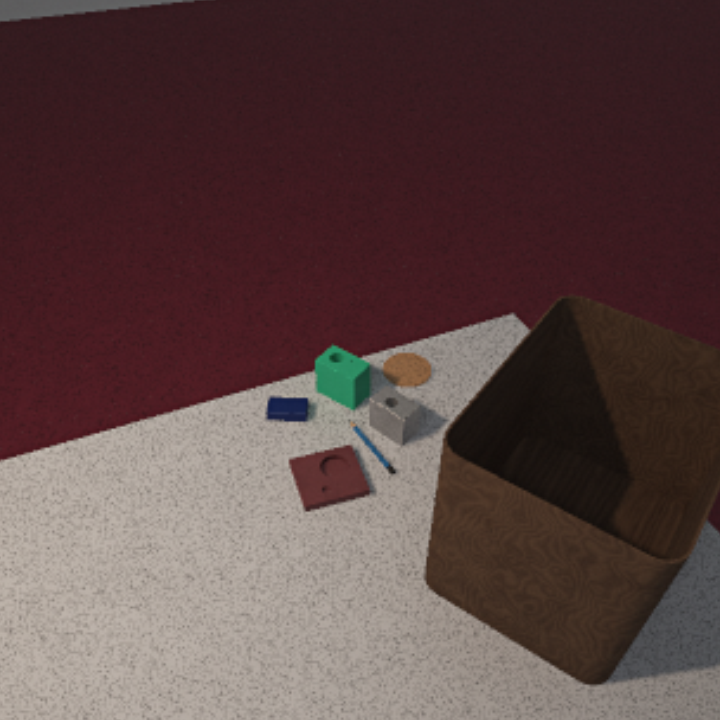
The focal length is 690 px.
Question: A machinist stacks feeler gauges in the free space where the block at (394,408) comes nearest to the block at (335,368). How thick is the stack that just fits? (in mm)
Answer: 40 mm.

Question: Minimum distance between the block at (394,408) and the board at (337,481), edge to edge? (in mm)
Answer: 58 mm.

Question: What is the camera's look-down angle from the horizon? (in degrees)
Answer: 42°.

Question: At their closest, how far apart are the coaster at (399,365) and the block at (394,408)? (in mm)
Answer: 65 mm.

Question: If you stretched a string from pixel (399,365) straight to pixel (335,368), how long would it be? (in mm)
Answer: 151 mm.

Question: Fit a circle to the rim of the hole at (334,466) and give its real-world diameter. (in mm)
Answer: 44 mm.

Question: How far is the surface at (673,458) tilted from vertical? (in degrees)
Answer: 0°.

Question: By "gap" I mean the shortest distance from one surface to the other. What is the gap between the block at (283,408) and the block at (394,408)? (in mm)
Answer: 102 mm.

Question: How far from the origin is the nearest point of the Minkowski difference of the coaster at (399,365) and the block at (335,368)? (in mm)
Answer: 45 mm.

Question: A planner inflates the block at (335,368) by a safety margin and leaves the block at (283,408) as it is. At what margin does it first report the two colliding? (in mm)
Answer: 36 mm.

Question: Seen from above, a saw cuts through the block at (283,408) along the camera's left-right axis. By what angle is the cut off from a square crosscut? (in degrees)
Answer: 87°.

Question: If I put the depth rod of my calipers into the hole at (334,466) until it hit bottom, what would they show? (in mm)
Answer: 9 mm.

